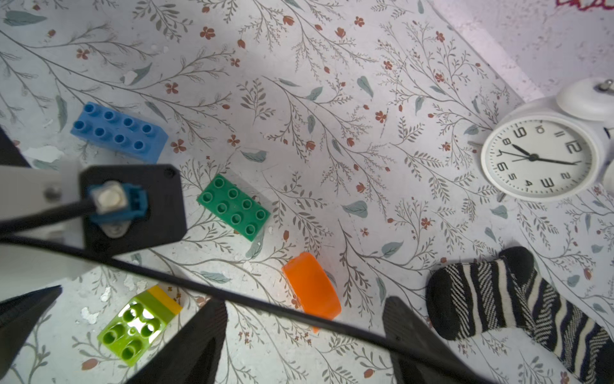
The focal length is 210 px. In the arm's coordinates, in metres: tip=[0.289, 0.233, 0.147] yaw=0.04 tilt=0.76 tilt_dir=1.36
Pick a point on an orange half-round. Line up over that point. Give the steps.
Orange half-round: pixel (310, 286)
Spot straight below the gripper: (276, 276)
Error right in the image ~ 0.028 m
Error up in the image ~ -0.004 m
Image right, in the arm's axes = (cos(yaw), sin(yaw)) = (cos(0.04), sin(0.04)) = (0.999, 0.040)
Image up, in the arm's axes = (-sin(yaw), cos(yaw)) = (-0.040, 0.999)
Move = error right * image right + error up * image up = 0.028 * (0.999, 0.040) + (-0.004) * (-0.040, 0.999) = (0.028, -0.003) m
Target = tip + move = (0.289, 0.233) + (0.028, -0.003) = (0.317, 0.230) m
Distance to move = sqrt(0.028**2 + (-0.003)**2) = 0.028 m
Lined up to begin with (within 0.02 m)? 0.028 >= 0.02, so no
